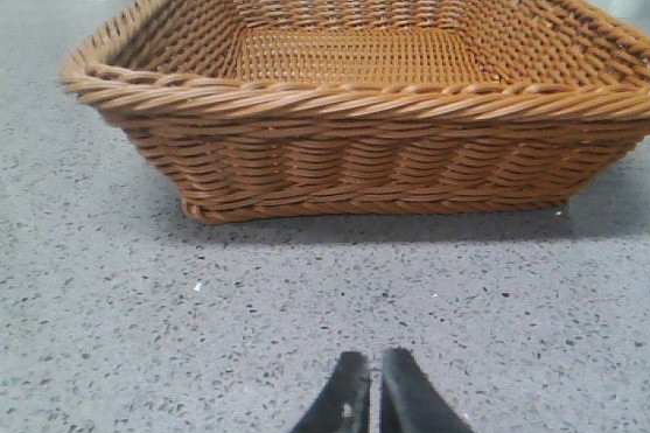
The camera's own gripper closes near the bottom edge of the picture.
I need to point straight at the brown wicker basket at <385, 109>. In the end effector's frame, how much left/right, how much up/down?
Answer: right: 0.6 centimeters / up: 5.0 centimeters
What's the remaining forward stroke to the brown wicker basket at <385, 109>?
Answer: 9.9 centimeters
